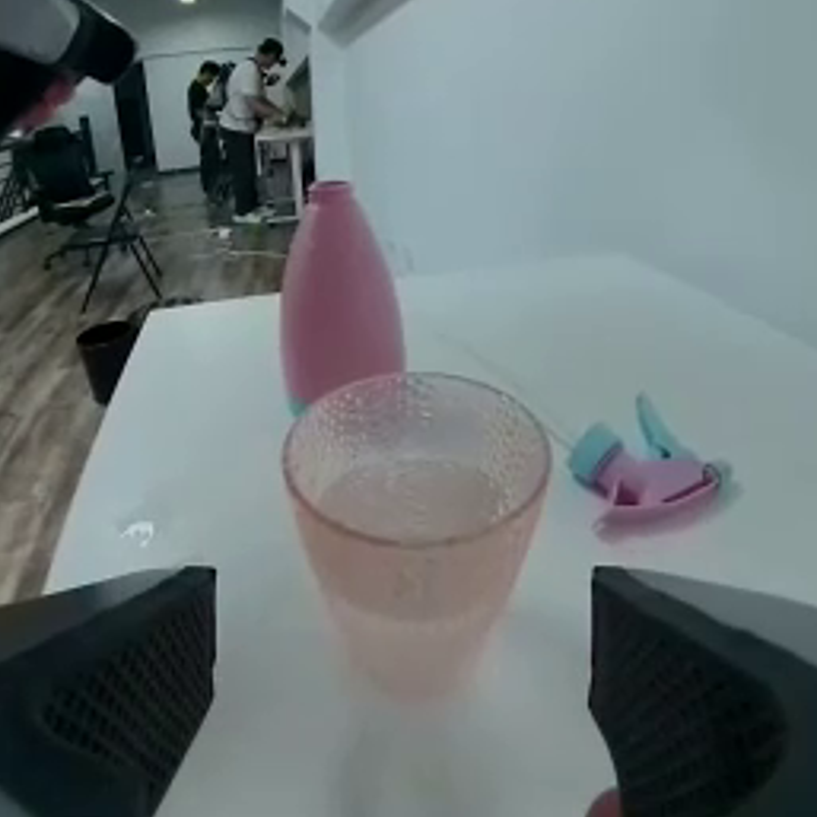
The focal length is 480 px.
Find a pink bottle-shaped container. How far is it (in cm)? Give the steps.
Location: (338, 297)
Edge pixels: (280, 298), (393, 280)
Apparent size = sqrt((393 - 280)^2 + (298 - 280)^2) = 114 px
Real size ≈ 7.1 cm
Distance = focal length * real size / apparent size = 480 * 7.1 / 114 = 29.9 cm
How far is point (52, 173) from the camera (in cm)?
356.8
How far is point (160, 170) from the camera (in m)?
4.902
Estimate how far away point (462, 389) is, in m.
0.165
